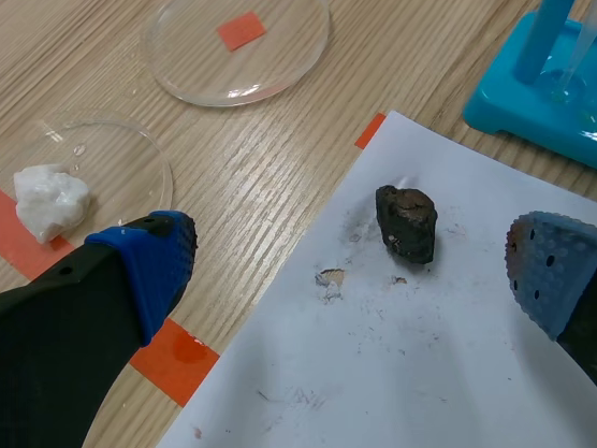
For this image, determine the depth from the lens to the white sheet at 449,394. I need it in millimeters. 127 millimeters
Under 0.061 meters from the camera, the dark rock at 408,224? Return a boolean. False
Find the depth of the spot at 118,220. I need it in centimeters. 17.5 centimeters
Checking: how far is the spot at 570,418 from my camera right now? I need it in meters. 0.119 meters
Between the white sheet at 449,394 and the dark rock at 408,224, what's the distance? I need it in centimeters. 5.4 centimeters
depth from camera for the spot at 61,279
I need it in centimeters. 7.5 centimeters
